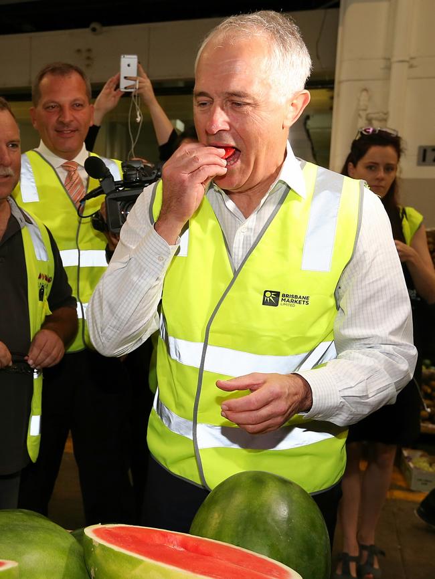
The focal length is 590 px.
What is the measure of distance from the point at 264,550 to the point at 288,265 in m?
0.66

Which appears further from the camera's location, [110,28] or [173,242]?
[110,28]

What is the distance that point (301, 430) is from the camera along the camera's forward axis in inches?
51.0

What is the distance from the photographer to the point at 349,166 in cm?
277

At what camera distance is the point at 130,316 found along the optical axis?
129cm

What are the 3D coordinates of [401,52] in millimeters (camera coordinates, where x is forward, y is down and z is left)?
(4805, -1948, -1508)

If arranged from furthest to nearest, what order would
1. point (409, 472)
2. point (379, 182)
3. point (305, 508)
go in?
point (409, 472) → point (379, 182) → point (305, 508)

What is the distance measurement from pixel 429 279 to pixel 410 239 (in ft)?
0.80

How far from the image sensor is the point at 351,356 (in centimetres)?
121

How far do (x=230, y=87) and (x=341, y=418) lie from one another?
28.9 inches

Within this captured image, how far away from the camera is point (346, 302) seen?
1272mm

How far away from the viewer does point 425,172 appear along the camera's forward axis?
4934 mm

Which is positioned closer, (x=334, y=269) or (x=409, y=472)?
(x=334, y=269)

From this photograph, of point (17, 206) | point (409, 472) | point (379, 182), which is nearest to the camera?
point (17, 206)

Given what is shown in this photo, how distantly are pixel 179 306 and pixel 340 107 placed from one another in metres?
4.23

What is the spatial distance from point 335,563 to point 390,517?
0.80 m

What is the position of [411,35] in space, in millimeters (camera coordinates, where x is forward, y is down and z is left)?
(4820, -2092, -1596)

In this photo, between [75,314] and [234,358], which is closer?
[234,358]

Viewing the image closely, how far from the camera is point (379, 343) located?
1233 millimetres

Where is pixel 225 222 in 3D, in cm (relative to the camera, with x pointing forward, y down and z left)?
(137, -16, -2)

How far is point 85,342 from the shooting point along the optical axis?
242 centimetres

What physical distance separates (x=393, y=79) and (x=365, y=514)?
3584mm

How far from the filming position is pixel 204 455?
126 cm
